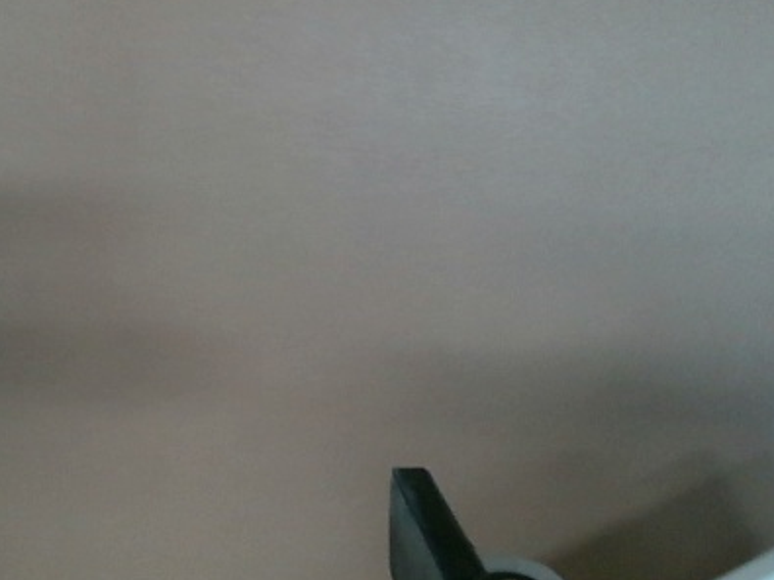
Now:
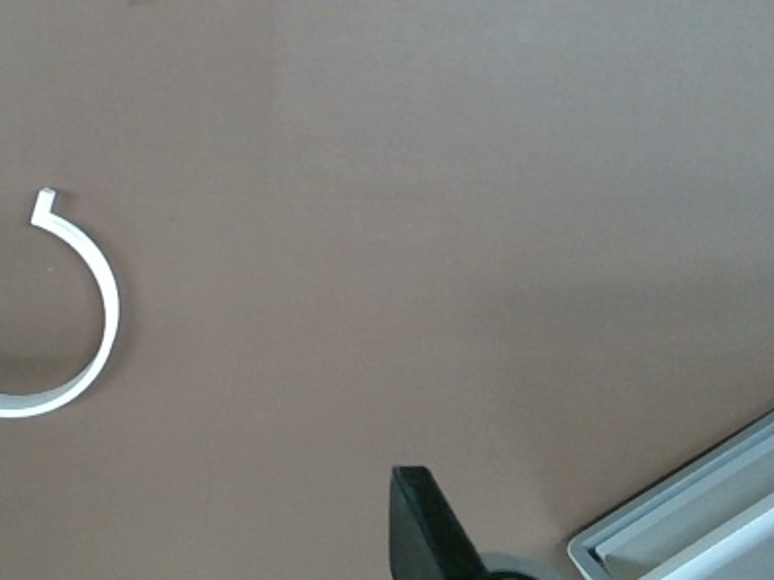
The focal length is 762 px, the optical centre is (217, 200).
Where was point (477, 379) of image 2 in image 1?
out of view
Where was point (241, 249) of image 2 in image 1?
[59, 453]
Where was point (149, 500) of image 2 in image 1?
out of view
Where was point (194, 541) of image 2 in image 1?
out of view
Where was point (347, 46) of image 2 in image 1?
[241, 178]
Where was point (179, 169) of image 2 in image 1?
out of view
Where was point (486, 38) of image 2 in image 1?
[444, 189]
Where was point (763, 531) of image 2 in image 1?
out of view
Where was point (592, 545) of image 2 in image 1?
out of view
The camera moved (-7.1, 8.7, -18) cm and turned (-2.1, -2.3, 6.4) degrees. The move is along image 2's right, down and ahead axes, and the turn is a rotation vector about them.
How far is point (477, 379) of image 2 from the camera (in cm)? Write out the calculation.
In image 1: out of view, so can't triangulate
Depth ≈ 60.3 cm
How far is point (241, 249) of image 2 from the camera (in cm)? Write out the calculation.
In image 1: (59, 453)
Lens distortion: small
With the camera's turn undone = (59, 453) rotated by (2.1, 2.3, -6.4) degrees = (119, 435)
Parallax in y = 435 - 249 = 186 px
Pixels from centre = 435 - 200 = 235 px
Depth = (focal length * move down - pixels from centre * move ahead) / parallax = (762 * 8.7 - 235 * (-18)) / 186 = (6629.4 - (-4230)) / 186 = 10859.4 / 186 = 58.4 cm
